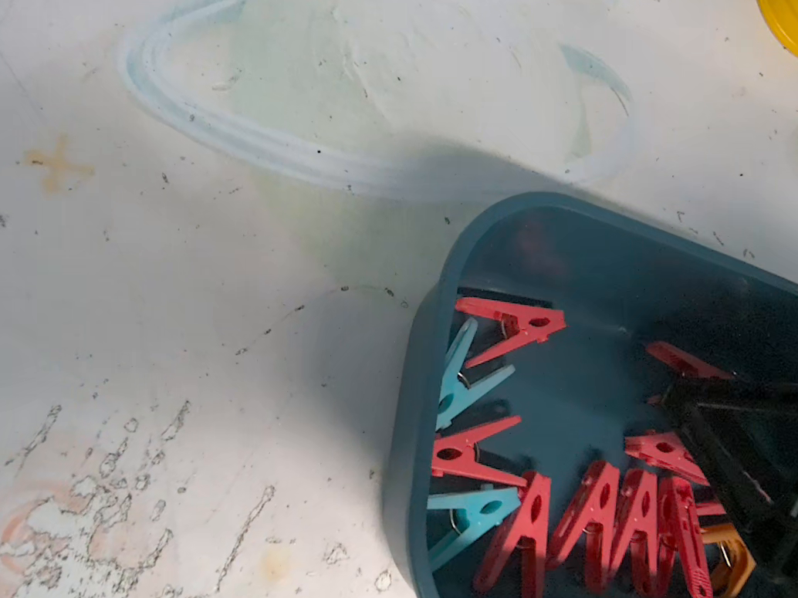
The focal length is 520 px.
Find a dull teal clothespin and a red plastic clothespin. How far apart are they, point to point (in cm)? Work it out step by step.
Dull teal clothespin: at (456, 396), depth ≈ 22.8 cm
Red plastic clothespin: at (590, 512), depth ≈ 23.9 cm
Gap in the image plane ≈ 8.1 cm
Depth gap = 23.9 − 22.8 = 1.1 cm
Straight-line distance = √(gap in the image plane² + depth gap²) = √(8.1² + 1.1²) = 8.2 cm
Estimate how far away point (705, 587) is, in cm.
23.7
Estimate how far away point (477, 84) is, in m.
0.274
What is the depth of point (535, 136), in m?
0.281
